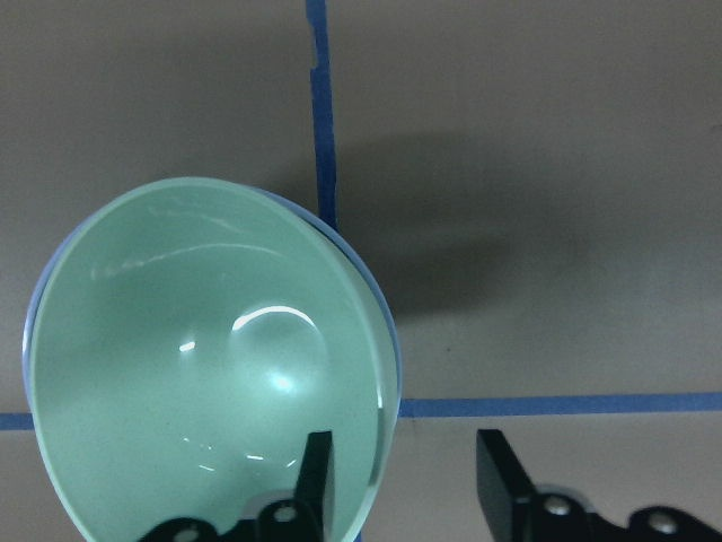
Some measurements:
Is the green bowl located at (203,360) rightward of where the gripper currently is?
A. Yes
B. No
B
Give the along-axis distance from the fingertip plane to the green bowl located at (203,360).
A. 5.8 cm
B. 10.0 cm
B
